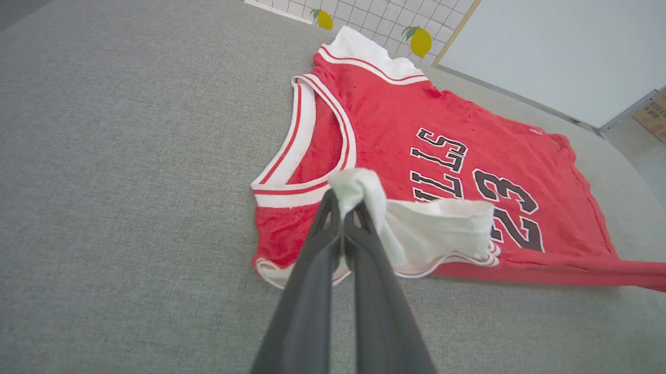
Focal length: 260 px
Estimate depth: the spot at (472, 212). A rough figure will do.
0.13 m

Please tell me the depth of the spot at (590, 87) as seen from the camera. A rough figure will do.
1.16 m

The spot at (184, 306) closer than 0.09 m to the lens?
No

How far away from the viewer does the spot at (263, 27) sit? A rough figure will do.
0.33 m

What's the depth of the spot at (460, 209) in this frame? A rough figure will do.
0.13 m

